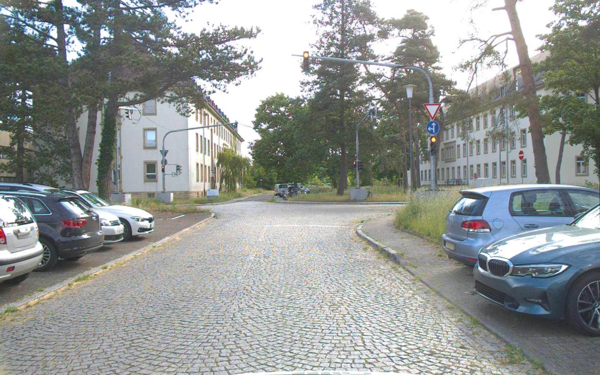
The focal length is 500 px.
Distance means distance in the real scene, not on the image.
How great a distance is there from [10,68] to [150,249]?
44.1 feet

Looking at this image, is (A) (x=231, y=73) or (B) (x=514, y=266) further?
(A) (x=231, y=73)

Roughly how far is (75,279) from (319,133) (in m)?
39.9

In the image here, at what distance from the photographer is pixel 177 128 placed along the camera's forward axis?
5559cm

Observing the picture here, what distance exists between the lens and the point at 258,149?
6533cm

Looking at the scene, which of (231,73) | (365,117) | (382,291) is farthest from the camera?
(365,117)

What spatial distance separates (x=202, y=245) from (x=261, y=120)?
51.0m

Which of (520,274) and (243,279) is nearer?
(520,274)

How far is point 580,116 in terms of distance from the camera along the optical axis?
100 feet

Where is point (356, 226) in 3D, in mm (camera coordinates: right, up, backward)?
(2012, -1558, -19867)

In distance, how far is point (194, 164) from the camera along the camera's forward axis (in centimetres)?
5867

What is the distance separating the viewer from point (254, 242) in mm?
13984

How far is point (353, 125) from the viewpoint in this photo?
4947 cm

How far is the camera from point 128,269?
10106 mm

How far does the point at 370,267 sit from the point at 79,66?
18590 mm

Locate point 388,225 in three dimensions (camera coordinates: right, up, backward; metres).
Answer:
(3.01, -1.42, -18.20)

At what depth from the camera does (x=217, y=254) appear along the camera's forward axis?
11610mm

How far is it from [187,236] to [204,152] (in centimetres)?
5188

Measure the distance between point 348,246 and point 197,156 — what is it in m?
49.8

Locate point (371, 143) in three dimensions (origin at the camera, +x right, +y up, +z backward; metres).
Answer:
(6.25, 3.68, -47.56)

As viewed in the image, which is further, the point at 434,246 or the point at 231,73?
the point at 231,73

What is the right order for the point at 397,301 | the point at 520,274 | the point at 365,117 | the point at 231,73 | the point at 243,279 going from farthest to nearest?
the point at 365,117
the point at 231,73
the point at 243,279
the point at 397,301
the point at 520,274

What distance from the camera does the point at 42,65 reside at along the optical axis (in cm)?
2312
